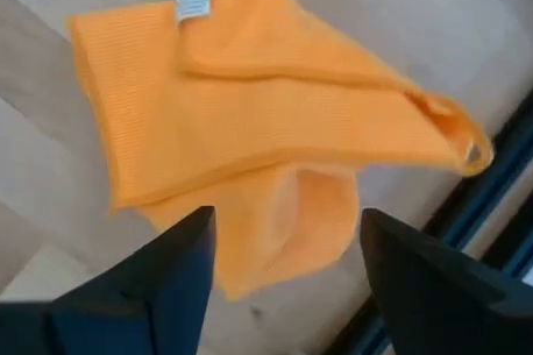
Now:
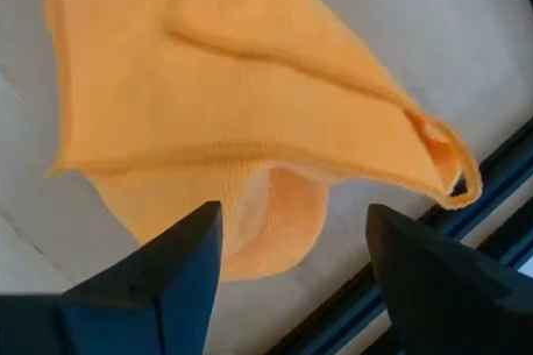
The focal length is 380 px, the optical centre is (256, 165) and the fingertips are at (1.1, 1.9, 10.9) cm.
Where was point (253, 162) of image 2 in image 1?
[276, 169]
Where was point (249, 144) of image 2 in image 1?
[269, 154]
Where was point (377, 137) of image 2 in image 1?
[384, 124]
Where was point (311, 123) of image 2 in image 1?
[320, 125]
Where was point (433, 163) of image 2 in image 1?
[443, 136]
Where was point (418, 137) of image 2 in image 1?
[424, 116]
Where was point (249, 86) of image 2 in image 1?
[259, 104]
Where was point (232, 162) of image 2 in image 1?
[257, 173]
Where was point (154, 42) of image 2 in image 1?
[171, 84]
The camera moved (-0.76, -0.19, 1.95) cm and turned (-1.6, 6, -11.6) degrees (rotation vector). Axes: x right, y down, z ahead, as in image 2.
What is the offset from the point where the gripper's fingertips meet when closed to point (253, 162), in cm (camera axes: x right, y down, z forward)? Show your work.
Same point in image 1: (276, 169)
Lens distortion: small
With the camera's turn undone = (276, 169) rotated by (1.6, -6, 11.6) degrees = (236, 158)
Parallax in x = 236 - 253 = -17 px
Pixels from centre = 236 - 256 = -20 px
Depth = (focal length · move right - pixels from centre · move ahead) / parallax = (380 · (-0.76) - (-20) · 1.95) / (-17) = (-288.8 - (-39)) / (-17) = -249.8 / (-17) = 14.7 cm
Right of the camera = (x - centre x) · depth / focal length = (253 - 256) · 14.7 / 380 = -0.1 cm
Down from the camera = (y - centre y) · depth / focal length = (162 - 165) · 14.7 / 380 = -0.1 cm
Offset = (right, down, depth) - fingertips = (-0.1, -0.1, 14.7) - (1.1, 1.9, 10.9) = (-1.2, -2.0, 3.8) cm
Between the fingers? no
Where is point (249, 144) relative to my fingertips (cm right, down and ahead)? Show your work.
Same point in image 1: (269, 154)
Lens distortion: small
With the camera's turn undone = (269, 154) rotated by (1.6, -6, 11.6) degrees = (232, 142)
Parallax in x = 232 - 249 = -17 px
Pixels from centre = 232 - 256 = -24 px
Depth = (focal length · move right - pixels from centre · move ahead) / parallax = (380 · (-0.76) - (-24) · 1.95) / (-17) = (-288.8 - (-46.8)) / (-17) = -242 / (-17) = 14.2 cm
Right of the camera = (x - centre x) · depth / focal length = (249 - 256) · 14.2 / 380 = -0.3 cm
Down from the camera = (y - centre y) · depth / focal length = (144 - 165) · 14.2 / 380 = -0.8 cm
Offset = (right, down, depth) - fingertips = (-0.3, -0.8, 14.2) - (1.1, 1.9, 10.9) = (-1.4, -2.7, 3.3) cm
Between the fingers? no
